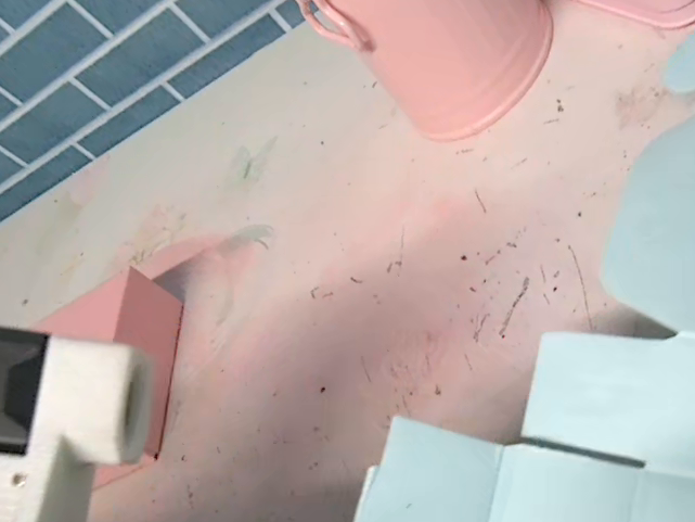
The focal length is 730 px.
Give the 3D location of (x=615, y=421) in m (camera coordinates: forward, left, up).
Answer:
(0.217, -0.085, -0.047)

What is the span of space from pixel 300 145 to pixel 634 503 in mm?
360

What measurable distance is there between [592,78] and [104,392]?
0.265m

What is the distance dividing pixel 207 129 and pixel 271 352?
24.3cm

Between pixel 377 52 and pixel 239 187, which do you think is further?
pixel 239 187

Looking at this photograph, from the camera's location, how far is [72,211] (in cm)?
71.7

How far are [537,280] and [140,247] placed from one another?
36.0 cm

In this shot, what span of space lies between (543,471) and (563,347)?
43mm

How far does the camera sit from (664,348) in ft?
0.719

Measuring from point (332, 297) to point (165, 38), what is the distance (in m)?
0.344

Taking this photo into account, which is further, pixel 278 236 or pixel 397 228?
pixel 278 236

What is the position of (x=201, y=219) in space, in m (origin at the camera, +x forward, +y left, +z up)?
(0.556, 0.093, 0.020)

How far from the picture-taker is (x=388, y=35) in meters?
0.367

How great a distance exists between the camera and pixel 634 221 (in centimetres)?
26.2

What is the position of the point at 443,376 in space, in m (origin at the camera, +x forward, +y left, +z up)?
(0.329, -0.045, -0.049)

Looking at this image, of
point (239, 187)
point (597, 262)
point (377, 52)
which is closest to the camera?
point (597, 262)

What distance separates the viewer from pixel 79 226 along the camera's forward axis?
27.16 inches

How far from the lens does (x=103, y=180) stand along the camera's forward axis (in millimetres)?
704

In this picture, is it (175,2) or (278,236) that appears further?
(175,2)

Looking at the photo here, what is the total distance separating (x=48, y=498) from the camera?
7.92 inches

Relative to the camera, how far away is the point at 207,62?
0.688 meters

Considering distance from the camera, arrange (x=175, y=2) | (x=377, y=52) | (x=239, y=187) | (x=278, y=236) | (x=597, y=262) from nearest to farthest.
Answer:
(x=597, y=262)
(x=377, y=52)
(x=278, y=236)
(x=239, y=187)
(x=175, y=2)

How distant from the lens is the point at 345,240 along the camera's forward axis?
0.432m
